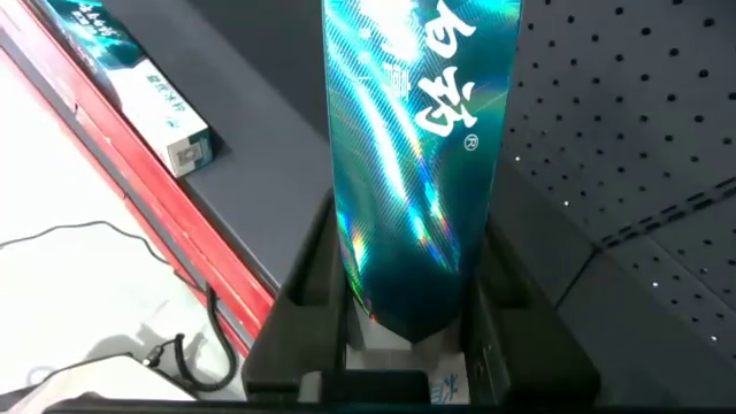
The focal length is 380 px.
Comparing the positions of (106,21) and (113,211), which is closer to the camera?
(106,21)

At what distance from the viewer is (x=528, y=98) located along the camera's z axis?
0.38 metres

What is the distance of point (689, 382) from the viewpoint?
14.05 inches

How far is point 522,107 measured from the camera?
1.280 feet

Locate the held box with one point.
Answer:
(414, 161)

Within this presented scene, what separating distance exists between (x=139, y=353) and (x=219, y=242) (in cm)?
95.9

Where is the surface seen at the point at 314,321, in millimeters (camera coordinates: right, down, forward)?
(-9, 22, 79)

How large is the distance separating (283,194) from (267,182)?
21mm

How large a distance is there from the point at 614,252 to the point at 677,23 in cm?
22.3

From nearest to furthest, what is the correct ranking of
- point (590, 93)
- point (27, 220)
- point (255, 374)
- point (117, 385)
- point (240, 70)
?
1. point (255, 374)
2. point (590, 93)
3. point (240, 70)
4. point (117, 385)
5. point (27, 220)

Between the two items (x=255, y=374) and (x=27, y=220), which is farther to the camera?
(x=27, y=220)

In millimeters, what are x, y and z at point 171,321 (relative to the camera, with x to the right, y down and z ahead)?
(-540, 318, 1123)

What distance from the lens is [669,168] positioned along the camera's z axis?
0.32 metres

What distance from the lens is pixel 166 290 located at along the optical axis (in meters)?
1.14

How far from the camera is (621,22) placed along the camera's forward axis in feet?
0.97

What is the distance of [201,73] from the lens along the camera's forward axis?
419 millimetres

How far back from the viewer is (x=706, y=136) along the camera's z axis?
11.44 inches

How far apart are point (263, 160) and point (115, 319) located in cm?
99.1
